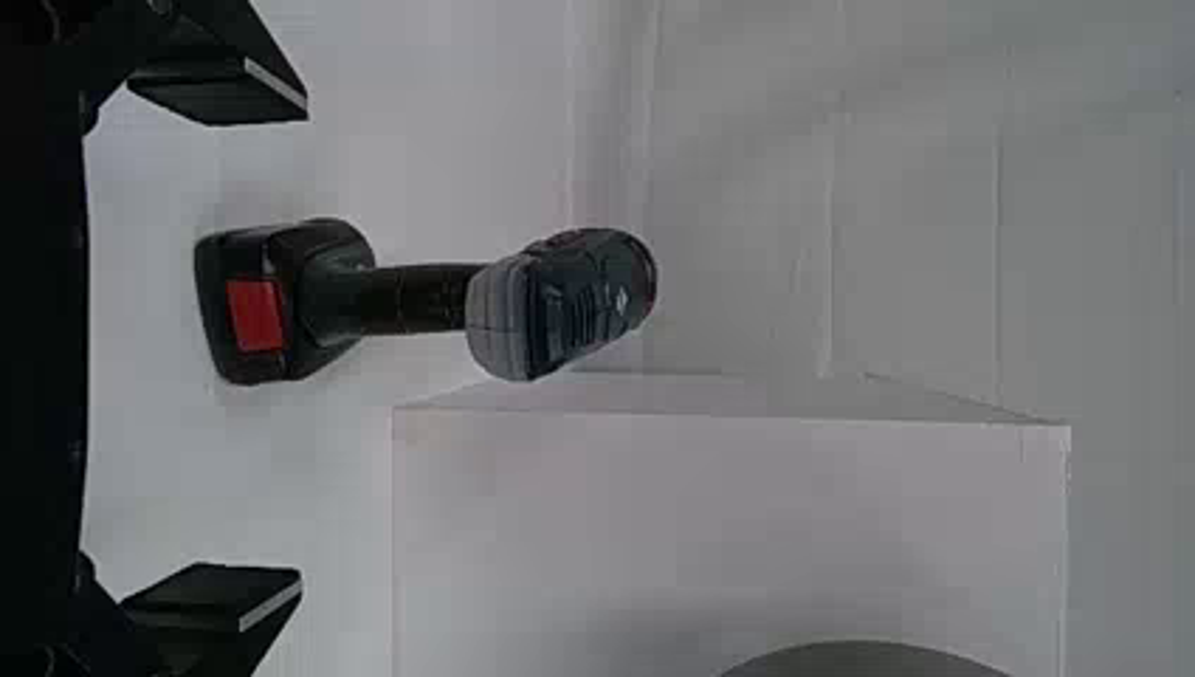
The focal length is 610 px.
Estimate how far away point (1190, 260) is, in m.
0.846
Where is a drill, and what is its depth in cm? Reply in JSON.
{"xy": [565, 308], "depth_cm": 20.7}
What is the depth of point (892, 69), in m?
0.896
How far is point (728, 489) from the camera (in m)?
0.365
